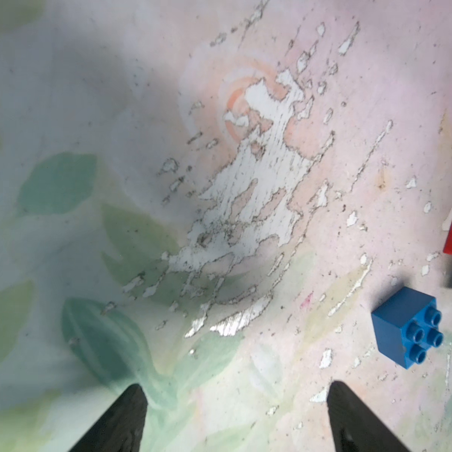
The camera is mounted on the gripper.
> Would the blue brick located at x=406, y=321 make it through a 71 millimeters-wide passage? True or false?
True.
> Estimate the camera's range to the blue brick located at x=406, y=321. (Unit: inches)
Estimated at 5.6 inches.
